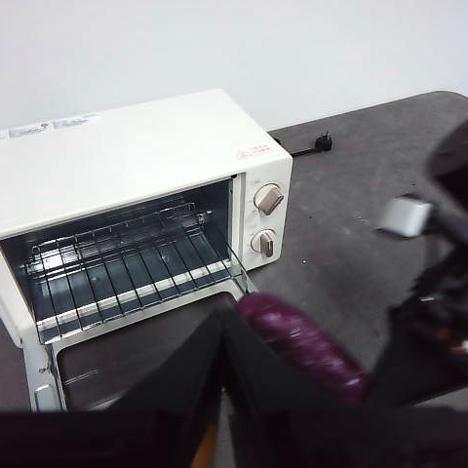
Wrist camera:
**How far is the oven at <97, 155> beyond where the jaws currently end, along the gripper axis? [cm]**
Only counting the approach direction, the oven at <97, 155> is forward of the fingertip plane by 41.5 centimetres.

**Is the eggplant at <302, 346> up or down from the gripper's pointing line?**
In the gripper frame, the vertical direction toward the eggplant at <302, 346> is down.

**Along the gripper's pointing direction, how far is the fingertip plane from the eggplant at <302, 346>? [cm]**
The approach-axis offset between the TCP and the eggplant at <302, 346> is 9.4 centimetres.

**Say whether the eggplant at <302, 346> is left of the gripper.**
no

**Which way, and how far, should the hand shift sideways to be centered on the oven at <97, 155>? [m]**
The TCP must translate sideways to align with the oven at <97, 155>, by 0.147 metres left.

